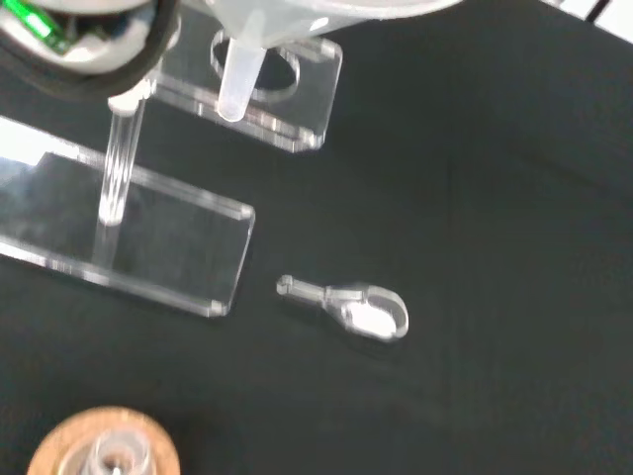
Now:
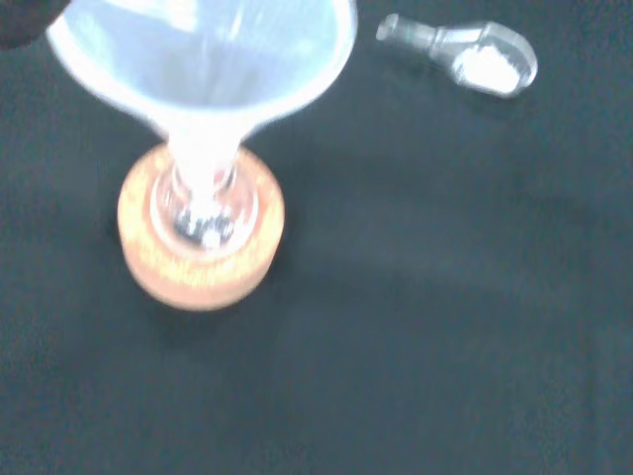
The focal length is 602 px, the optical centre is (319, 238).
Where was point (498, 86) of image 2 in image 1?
[379, 332]
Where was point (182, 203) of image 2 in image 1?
out of view
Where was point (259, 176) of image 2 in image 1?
[160, 443]
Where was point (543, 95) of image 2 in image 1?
[415, 340]
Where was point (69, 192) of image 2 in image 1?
out of view
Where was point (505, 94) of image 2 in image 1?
[385, 339]
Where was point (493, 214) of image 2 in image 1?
[367, 459]
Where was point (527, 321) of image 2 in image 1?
out of view
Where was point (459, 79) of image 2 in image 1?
[346, 327]
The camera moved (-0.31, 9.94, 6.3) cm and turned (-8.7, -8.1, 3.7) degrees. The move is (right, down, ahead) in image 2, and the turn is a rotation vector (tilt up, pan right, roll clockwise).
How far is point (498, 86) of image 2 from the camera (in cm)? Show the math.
In image 1: (379, 332)
Lens distortion: small
With the camera's turn undone = (379, 332) rotated by (8.7, 8.1, -3.7) degrees = (469, 234)
Parallax in y = 234 - 86 = 148 px
Pixels from centre = 234 - 238 = -4 px
Depth = (focal length * move down - pixels from centre * move ahead) / parallax = (602 * 9.94 - (-4) * 6.3) / 148 = (5983.88 - (-25.2)) / 148 = 6009.08 / 148 = 40.6 cm
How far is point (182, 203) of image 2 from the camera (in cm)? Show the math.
In image 1: out of view, so can't triangulate
Depth ≈ 27.4 cm
